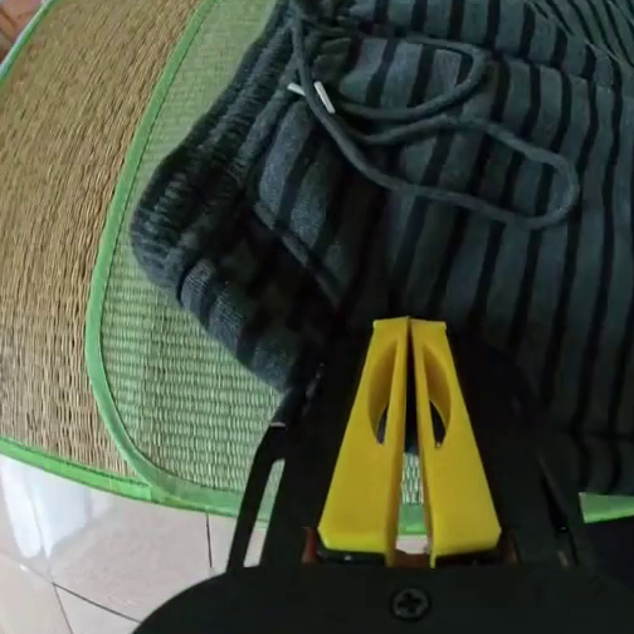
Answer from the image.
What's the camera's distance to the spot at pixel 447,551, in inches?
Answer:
2.2 in.
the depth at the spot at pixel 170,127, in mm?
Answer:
230 mm.
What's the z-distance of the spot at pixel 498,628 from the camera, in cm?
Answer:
3.5 cm.
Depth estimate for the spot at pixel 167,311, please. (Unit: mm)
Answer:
210 mm.
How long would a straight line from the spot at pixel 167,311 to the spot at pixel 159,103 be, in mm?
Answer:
160 mm.
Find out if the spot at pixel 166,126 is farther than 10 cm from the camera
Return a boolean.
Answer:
True
